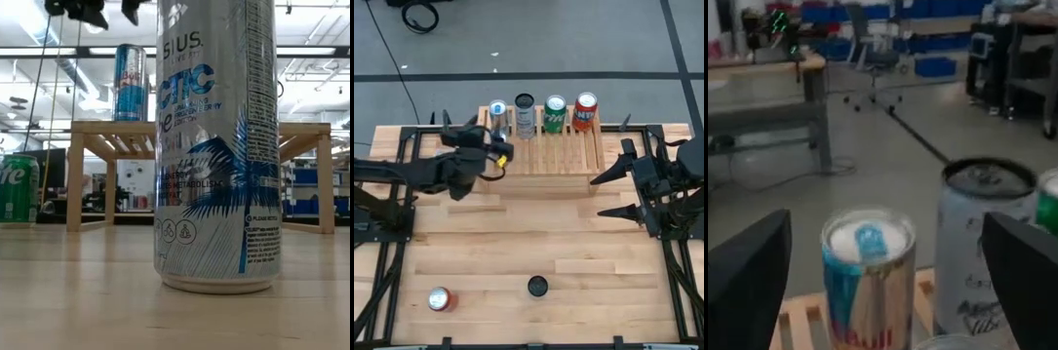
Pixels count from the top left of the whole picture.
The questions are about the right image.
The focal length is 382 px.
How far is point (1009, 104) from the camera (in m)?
3.791
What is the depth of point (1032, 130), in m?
3.603
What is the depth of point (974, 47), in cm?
403.2
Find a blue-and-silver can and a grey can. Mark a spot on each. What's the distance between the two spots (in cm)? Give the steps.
Blue-and-silver can: at (867, 287), depth ≈ 19.3 cm
Grey can: at (963, 248), depth ≈ 21.6 cm
Gap in the image plane ≈ 5.7 cm
Depth gap = 21.6 - 19.3 = 2.3 cm
Straight-line distance = √(gap in the image plane² + depth gap²) = √(5.7² + 2.3²) = 6.1 cm
